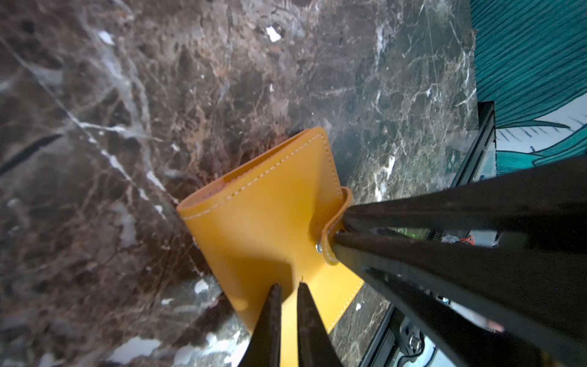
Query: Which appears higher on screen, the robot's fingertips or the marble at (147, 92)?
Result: the marble at (147, 92)
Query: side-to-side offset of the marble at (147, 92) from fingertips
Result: left by 1.9in
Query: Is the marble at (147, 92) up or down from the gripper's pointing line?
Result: up
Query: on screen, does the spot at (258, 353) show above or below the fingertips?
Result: below
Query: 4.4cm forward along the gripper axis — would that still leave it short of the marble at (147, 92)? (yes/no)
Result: no
